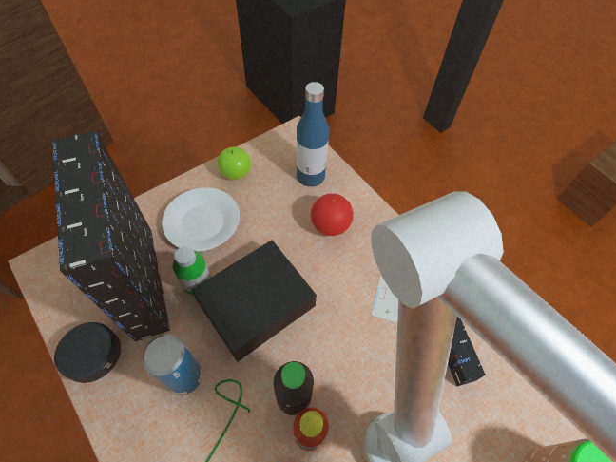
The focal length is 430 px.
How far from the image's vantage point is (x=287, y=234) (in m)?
0.821

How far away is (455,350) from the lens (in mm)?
669

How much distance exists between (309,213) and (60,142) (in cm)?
43.1

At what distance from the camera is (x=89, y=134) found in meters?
0.588

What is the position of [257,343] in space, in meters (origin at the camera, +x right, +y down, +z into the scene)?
(-0.080, 0.178, 0.693)

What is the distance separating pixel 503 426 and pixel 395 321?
0.222 metres

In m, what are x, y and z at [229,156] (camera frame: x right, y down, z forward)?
(-0.152, -0.145, 0.838)

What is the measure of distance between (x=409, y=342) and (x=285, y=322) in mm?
384

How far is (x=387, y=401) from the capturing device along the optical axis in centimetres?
67.2

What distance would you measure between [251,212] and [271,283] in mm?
187

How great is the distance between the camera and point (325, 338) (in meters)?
0.720

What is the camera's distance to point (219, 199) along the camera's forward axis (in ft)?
2.768

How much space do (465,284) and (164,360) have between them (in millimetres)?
431

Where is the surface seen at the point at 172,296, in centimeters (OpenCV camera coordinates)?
(-23.1, 11.1, 75.4)

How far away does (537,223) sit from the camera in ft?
5.500

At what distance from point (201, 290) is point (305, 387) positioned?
243 millimetres

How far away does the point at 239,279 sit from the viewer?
2.346 feet

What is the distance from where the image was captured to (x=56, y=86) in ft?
4.917
